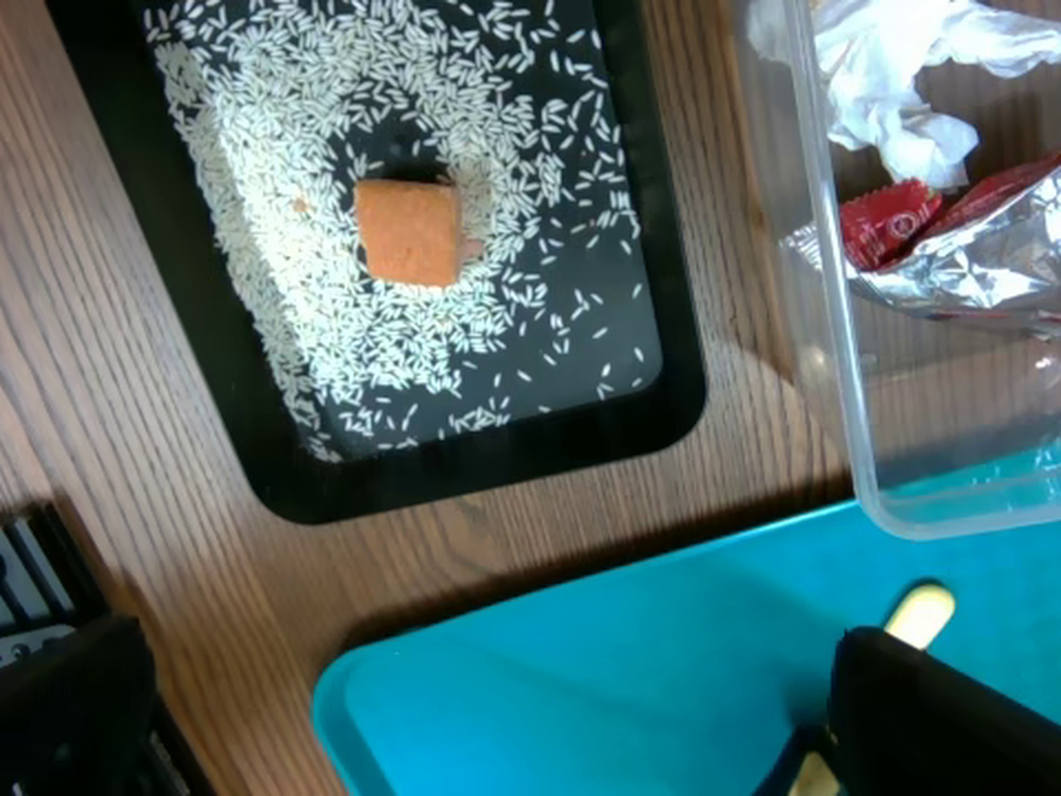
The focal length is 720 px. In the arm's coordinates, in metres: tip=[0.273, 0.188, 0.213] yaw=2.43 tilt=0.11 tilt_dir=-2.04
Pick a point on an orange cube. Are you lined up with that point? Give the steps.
Orange cube: at (410, 211)
Spot straight below the gripper: (506, 305)
Error right in the image ≈ -0.036 m
Error up in the image ≈ 0.039 m
Image right, in the arm's axes = (cos(yaw), sin(yaw)) = (cos(2.43), sin(2.43)) = (-0.757, 0.653)
Image up, in the arm's axes = (-sin(yaw), cos(yaw)) = (-0.653, -0.757)
Move = error right * image right + error up * image up = -0.036 * (-0.757, 0.653) + 0.039 * (-0.653, -0.757) = (0.002, -0.053) m
New position = tip + move = (0.273, 0.188) + (0.002, -0.053) = (0.275, 0.135) m
Distance to move = sqrt(0.002^2 + (-0.053)^2) = 0.053 m
Lined up (within 0.02 m)? 0.053 >= 0.02, so no
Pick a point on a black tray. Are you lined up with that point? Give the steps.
Black tray: at (310, 489)
Spot straight below the gripper: (506, 305)
Error right in the image ≈ -0.085 m
Error up in the image ≈ -0.081 m
Image right, in the arm's axes = (cos(yaw), sin(yaw)) = (cos(2.43), sin(2.43)) = (-0.757, 0.653)
Image up, in the arm's axes = (-sin(yaw), cos(yaw)) = (-0.653, -0.757)
Move = error right * image right + error up * image up = -0.085 * (-0.757, 0.653) + (-0.081) * (-0.653, -0.757) = (0.117, 0.006) m
New position = tip + move = (0.273, 0.188) + (0.117, 0.006) = (0.390, 0.194) m
Distance to move = sqrt(0.117^2 + 0.006^2) = 0.117 m
Lined up (within 0.02 m)? 0.117 >= 0.02, so no
